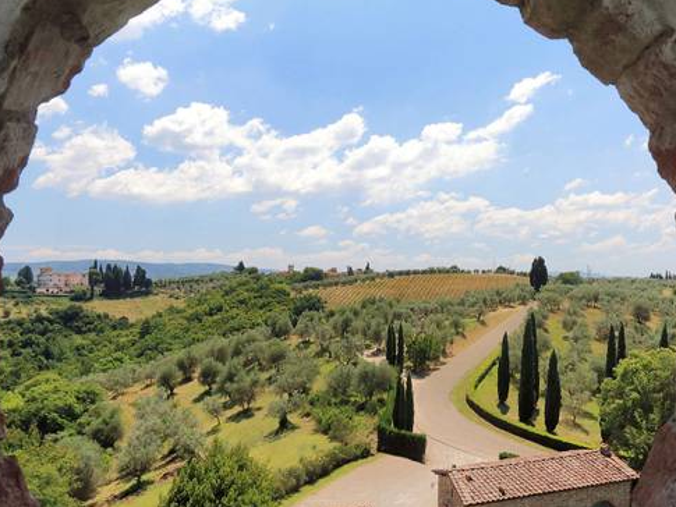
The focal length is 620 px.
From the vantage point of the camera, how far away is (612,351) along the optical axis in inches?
1026

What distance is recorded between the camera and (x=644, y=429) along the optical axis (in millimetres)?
20089

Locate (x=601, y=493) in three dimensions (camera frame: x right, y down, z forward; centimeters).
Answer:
(757, 693, 1677)

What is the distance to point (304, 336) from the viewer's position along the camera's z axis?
47699 millimetres

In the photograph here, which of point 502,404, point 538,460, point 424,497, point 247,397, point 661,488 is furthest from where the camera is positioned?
point 247,397

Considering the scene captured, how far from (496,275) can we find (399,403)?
5509cm

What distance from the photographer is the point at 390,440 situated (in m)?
25.9

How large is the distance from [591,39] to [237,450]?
18.0 meters

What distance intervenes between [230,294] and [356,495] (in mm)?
59192

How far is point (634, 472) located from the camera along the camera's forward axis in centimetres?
1730

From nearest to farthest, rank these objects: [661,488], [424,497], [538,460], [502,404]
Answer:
[661,488]
[538,460]
[424,497]
[502,404]

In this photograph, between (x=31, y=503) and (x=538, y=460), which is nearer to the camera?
(x=31, y=503)

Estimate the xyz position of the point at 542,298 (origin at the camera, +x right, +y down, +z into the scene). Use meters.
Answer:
(18.67, 4.31, 54.95)

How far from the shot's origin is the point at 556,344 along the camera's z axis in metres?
37.8

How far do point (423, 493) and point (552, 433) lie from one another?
764 centimetres

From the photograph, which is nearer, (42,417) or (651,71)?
(651,71)

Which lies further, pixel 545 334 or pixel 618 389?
pixel 545 334

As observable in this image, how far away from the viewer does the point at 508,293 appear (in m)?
60.1

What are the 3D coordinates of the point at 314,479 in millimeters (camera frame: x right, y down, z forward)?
(-925, 9262, 24265)

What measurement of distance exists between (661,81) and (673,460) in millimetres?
1024

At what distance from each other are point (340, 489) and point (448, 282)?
52900 millimetres

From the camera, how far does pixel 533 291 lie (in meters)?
61.0

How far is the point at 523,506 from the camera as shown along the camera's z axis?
53.2ft
